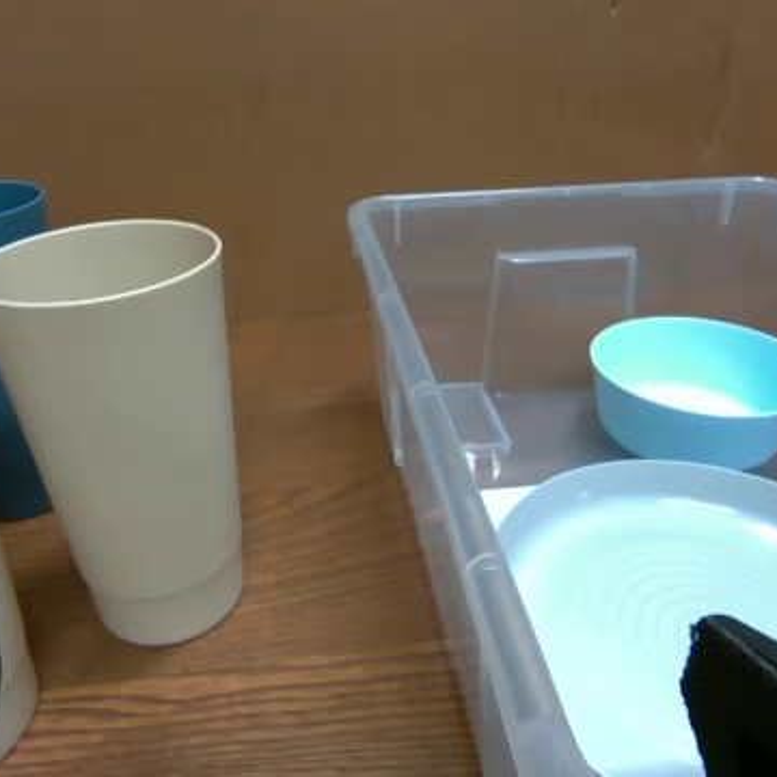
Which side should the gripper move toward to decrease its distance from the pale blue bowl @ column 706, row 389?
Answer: right
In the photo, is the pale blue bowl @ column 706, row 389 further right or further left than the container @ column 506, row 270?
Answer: right
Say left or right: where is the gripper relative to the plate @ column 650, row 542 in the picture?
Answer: left
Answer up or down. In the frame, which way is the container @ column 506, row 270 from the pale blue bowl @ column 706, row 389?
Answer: up
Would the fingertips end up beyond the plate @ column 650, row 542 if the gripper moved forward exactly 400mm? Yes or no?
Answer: yes
